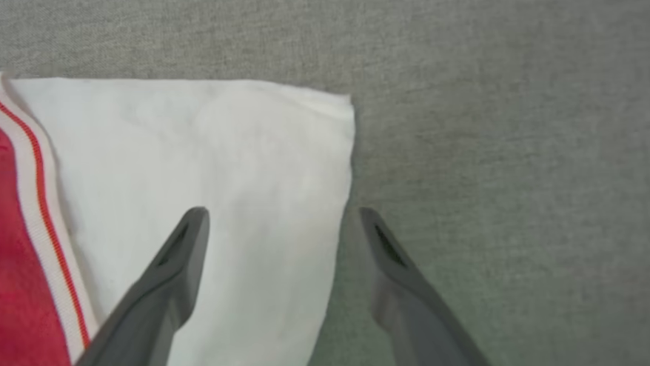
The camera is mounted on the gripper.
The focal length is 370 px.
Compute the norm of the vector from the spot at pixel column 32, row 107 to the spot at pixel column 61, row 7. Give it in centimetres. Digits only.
4.8
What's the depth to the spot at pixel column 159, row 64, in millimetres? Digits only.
133
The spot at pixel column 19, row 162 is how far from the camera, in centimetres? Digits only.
11.8
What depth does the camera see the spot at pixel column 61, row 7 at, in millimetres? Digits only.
139
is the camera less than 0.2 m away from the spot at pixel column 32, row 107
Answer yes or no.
Yes
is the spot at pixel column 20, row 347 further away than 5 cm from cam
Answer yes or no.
Yes
